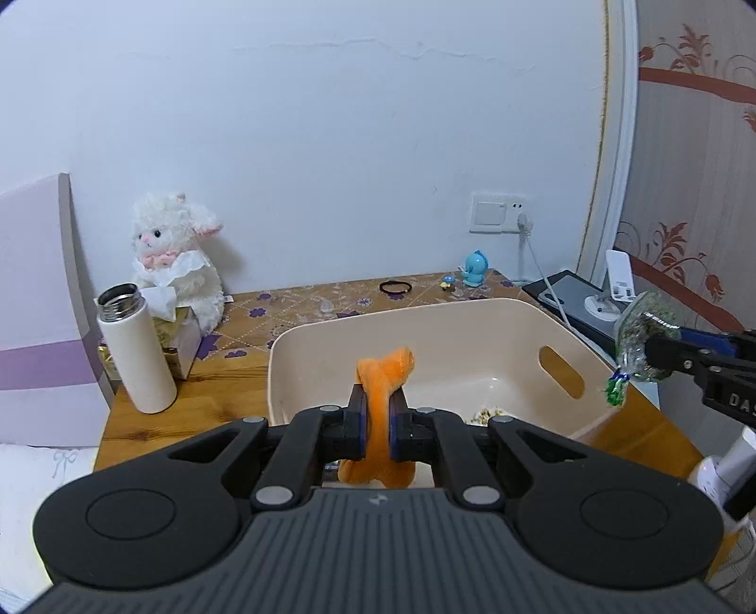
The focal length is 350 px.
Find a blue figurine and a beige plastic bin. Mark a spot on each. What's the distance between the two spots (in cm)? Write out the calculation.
Blue figurine: pixel (475, 266), depth ≈ 66.3 cm
Beige plastic bin: pixel (472, 321), depth ≈ 39.4 cm
Difference across the image ≈ 12.4 cm
Depth difference = 66.3 - 39.4 = 26.9 cm
Straight-line distance = sqrt(difference across the image^2 + depth difference^2) = sqrt(12.4^2 + 26.9^2) = 29.6 cm
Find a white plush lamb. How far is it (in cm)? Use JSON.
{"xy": [174, 255], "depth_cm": 45.4}
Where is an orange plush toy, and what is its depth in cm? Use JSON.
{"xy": [384, 378], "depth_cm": 13.5}
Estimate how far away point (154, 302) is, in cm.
39.7
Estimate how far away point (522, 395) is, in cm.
39.9
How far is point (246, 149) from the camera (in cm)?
50.8
